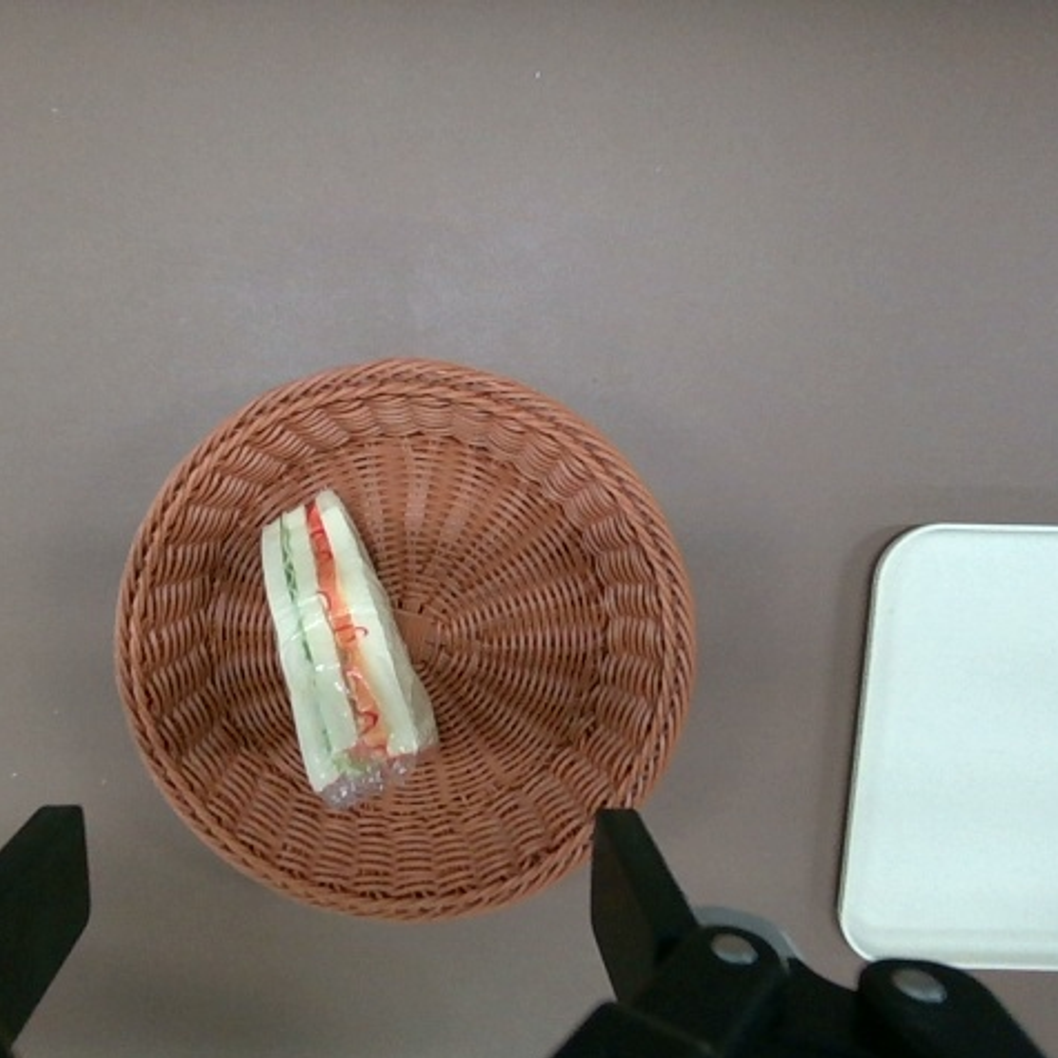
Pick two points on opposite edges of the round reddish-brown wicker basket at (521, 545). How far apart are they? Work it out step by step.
Physical span ≈ 29.1 cm
Edges: (203, 839), (601, 441)
Span in pixels = √((601 − 203)² + (839 − 441)²) = 563 px
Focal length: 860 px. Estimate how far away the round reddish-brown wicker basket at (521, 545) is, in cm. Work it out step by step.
Depth = focal length × physical span ÷ span in pixels = 860 × 29.1 ÷ 563 = 44.5 cm
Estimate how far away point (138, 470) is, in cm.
48.0
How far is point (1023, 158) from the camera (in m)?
0.450
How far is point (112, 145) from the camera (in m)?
0.454
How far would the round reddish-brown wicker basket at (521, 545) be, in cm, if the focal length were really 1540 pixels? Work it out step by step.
Depth = focal length × physical span ÷ span in pixels = 1540 × 29.1 ÷ 563 = 79.6 cm
